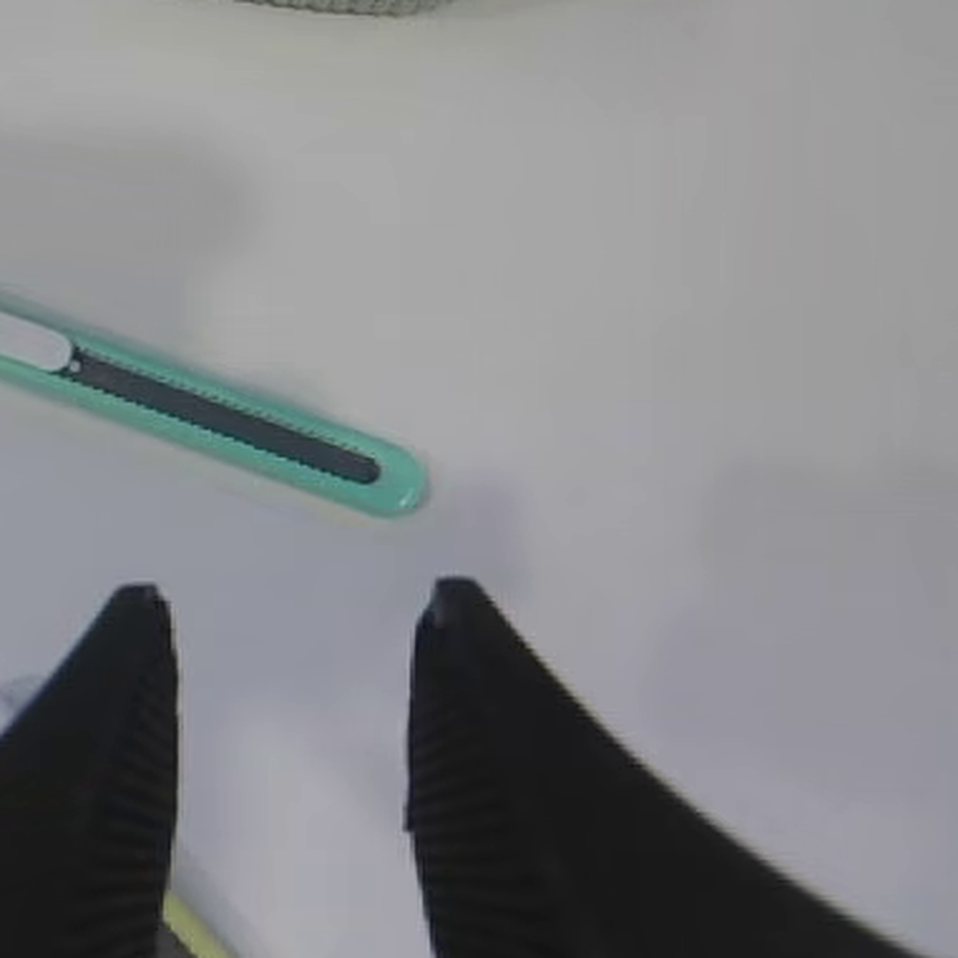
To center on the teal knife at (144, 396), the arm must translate left.
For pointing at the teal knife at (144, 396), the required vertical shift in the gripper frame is down.
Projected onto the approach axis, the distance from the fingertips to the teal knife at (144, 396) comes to 0.139 metres.
